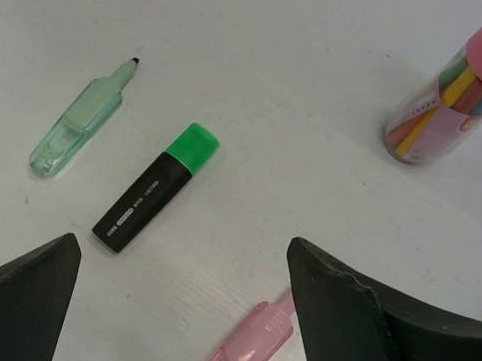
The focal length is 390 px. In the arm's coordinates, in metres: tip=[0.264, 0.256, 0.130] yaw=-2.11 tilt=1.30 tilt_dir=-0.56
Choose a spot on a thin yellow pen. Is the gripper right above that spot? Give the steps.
Thin yellow pen: at (462, 82)
Where the gripper would land: (180, 298)
Gap right in the picture ≈ 0.160 m
Gap up in the picture ≈ 0.111 m
Picture right, in the arm's axes = (cos(yaw), sin(yaw)) = (cos(-2.11), sin(-2.11)) = (-0.513, -0.858)
Picture up, in the arm's axes = (-sin(yaw), cos(yaw)) = (0.858, -0.513)
Move = gap right × picture right + gap up × picture up = 0.160 × (-0.513, -0.858) + 0.111 × (0.858, -0.513) = (0.013, -0.194) m
Target = tip + move = (0.264, 0.256) + (0.013, -0.194) = (0.277, 0.062) m
Distance to move = √(0.013² + (-0.194)²) = 0.194 m
Lined up (within 0.02 m)? 0.194 ≥ 0.02, so no
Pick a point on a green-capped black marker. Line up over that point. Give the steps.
Green-capped black marker: at (172, 169)
Where the gripper would land: (180, 298)
Gap right in the picture ≈ -0.007 m
Gap up in the picture ≈ 0.082 m
Picture right, in the arm's axes = (cos(yaw), sin(yaw)) = (cos(-2.11), sin(-2.11)) = (-0.513, -0.858)
Picture up, in the arm's axes = (-sin(yaw), cos(yaw)) = (0.858, -0.513)
Move = gap right × picture right + gap up × picture up = -0.007 × (-0.513, -0.858) + 0.082 × (0.858, -0.513) = (0.074, -0.036) m
Target = tip + move = (0.264, 0.256) + (0.074, -0.036) = (0.338, 0.220) m
Distance to move = √(0.074² + (-0.036)²) = 0.082 m
Lined up before the move (within 0.02 m)? 0.082 ≥ 0.02, so no
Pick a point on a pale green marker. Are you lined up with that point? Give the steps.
Pale green marker: at (99, 99)
Where the gripper would land: (180, 298)
Gap right in the picture ≈ -0.062 m
Gap up in the picture ≈ 0.139 m
Picture right, in the arm's axes = (cos(yaw), sin(yaw)) = (cos(-2.11), sin(-2.11)) = (-0.513, -0.858)
Picture up, in the arm's axes = (-sin(yaw), cos(yaw)) = (0.858, -0.513)
Move = gap right × picture right + gap up × picture up = -0.062 × (-0.513, -0.858) + 0.139 × (0.858, -0.513) = (0.151, -0.018) m
Target = tip + move = (0.264, 0.256) + (0.151, -0.018) = (0.415, 0.238) m
Distance to move = √(0.151² + (-0.018)²) = 0.152 m
Lined up (within 0.02 m)? 0.152 ≥ 0.02, so no
